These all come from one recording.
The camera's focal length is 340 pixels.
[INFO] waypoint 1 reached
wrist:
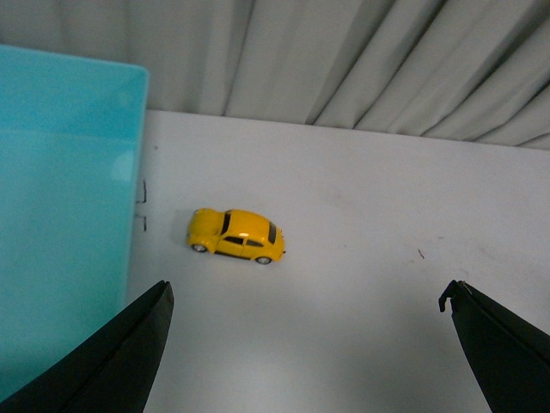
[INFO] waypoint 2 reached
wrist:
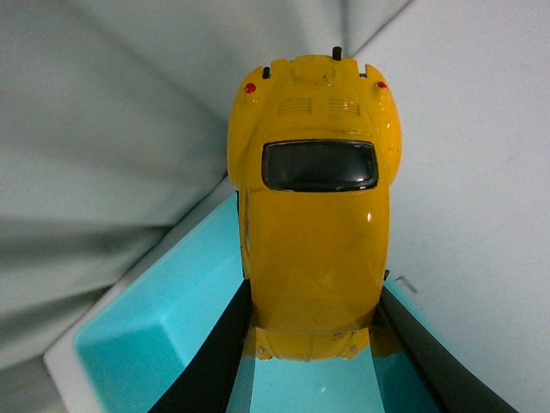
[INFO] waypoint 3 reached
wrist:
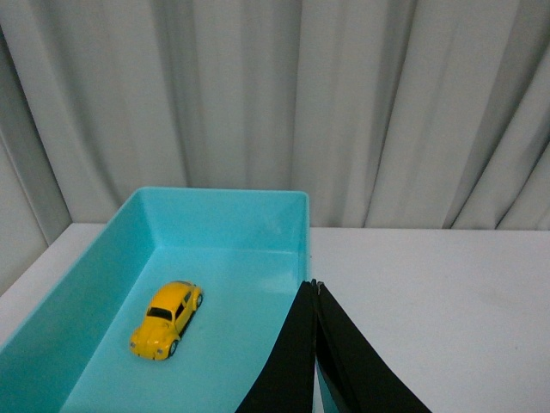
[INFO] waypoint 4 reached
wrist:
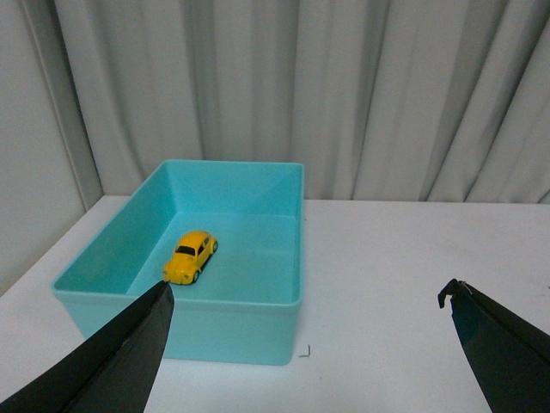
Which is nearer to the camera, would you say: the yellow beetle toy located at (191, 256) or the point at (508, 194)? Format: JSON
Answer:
{"estimate": "yellow beetle toy located at (191, 256)"}
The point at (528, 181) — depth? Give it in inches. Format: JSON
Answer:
{"estimate_in": 22.8}
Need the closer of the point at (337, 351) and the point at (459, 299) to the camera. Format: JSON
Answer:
{"estimate": "point at (459, 299)"}
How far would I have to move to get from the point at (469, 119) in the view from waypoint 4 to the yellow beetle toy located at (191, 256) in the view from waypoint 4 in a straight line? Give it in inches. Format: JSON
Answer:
{"estimate_in": 18.3}
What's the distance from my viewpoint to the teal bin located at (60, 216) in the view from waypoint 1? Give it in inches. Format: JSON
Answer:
{"estimate_in": 13.4}
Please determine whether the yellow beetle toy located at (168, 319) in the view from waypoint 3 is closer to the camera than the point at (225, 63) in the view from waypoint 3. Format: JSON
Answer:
{"estimate": true}
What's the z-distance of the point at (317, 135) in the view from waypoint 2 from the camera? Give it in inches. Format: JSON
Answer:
{"estimate_in": 3.1}
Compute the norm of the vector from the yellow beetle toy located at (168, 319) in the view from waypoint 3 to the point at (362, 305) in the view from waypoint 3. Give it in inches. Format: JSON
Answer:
{"estimate_in": 9.3}
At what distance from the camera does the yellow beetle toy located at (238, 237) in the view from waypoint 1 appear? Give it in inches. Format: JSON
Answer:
{"estimate_in": 13.5}
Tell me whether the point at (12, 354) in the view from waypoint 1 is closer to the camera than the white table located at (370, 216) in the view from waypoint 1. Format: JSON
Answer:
{"estimate": true}
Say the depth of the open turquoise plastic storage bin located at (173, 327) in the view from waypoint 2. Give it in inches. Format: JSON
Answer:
{"estimate_in": 14.2}
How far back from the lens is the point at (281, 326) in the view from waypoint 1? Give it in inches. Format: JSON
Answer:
{"estimate_in": 13.4}
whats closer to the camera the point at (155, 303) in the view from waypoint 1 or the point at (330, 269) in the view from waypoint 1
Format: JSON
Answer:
{"estimate": "point at (155, 303) in the view from waypoint 1"}
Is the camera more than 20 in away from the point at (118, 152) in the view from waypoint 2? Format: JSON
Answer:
{"estimate": false}
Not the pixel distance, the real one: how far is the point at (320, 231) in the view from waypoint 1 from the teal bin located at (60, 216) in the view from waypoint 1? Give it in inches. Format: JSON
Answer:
{"estimate_in": 11.3}
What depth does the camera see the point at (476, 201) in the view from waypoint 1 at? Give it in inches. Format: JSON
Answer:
{"estimate_in": 21.9}
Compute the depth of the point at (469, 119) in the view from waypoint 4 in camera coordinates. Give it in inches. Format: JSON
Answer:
{"estimate_in": 20.8}
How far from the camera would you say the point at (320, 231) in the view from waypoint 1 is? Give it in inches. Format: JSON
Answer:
{"estimate_in": 16.9}
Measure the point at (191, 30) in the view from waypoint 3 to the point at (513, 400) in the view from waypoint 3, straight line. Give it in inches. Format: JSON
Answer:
{"estimate_in": 21.1}
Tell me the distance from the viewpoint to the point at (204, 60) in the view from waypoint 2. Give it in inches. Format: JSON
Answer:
{"estimate_in": 7.5}
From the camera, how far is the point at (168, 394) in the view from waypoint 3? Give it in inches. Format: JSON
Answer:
{"estimate_in": 13.0}
